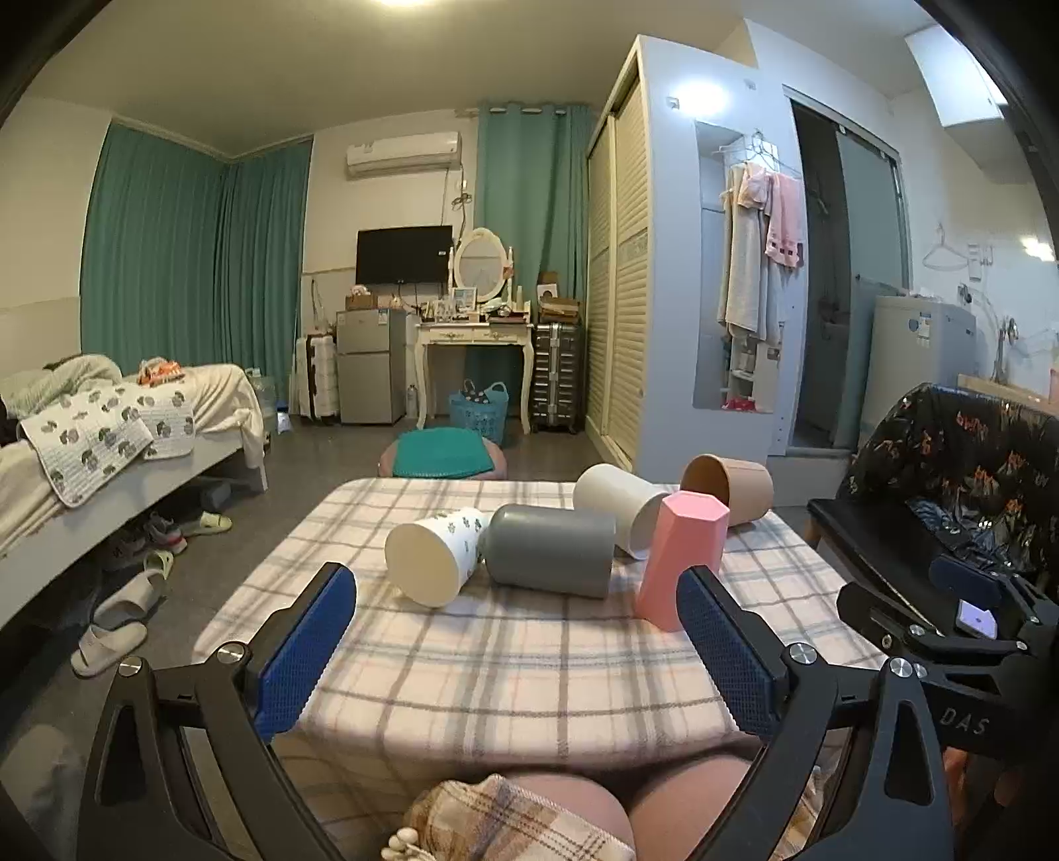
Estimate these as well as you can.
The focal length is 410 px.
### If the wrist camera rolled 180 degrees about its lens axis, on which side of the grey cup seen at (535, 548) would the tan cup seen at (740, 485) appear, right or left?
left

### If the tan cup seen at (740, 485) slides left in the image, does the sideways gap between it and the white cup seen at (431, 557) get smaller?
yes

